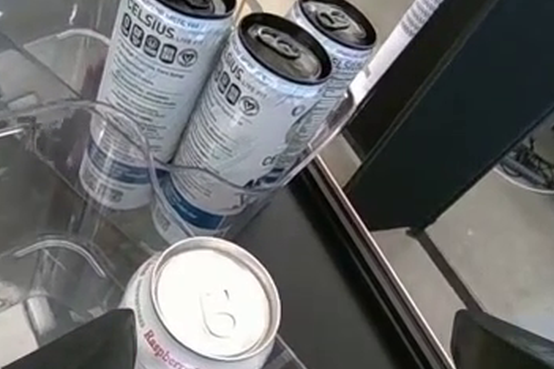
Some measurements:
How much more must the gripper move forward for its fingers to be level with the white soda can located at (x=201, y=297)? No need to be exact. 8 centimetres
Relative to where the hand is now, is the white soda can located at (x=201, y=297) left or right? left
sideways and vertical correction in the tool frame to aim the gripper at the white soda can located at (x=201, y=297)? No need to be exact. 3 centimetres to the left, 3 centimetres down
